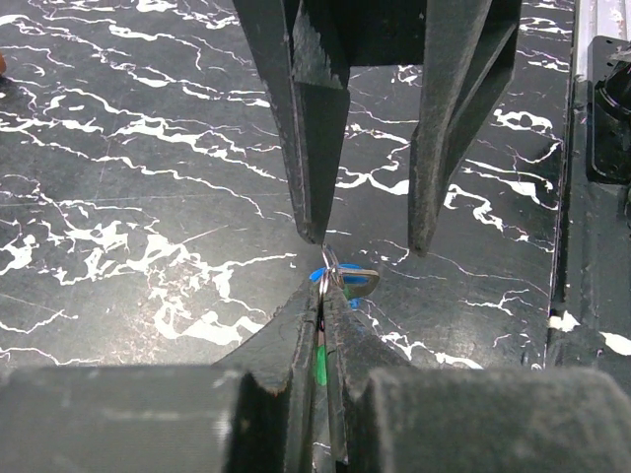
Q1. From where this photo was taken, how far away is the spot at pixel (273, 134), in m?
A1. Around 0.334 m.

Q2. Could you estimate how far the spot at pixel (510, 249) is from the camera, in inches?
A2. Approximately 10.8 in.

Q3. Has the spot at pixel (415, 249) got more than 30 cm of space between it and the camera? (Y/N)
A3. N.

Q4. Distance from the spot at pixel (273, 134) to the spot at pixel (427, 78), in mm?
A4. Around 232 mm, point to point.

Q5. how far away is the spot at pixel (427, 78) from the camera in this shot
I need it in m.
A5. It's 0.113 m away.

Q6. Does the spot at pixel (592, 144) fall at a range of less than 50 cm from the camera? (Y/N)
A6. Y.

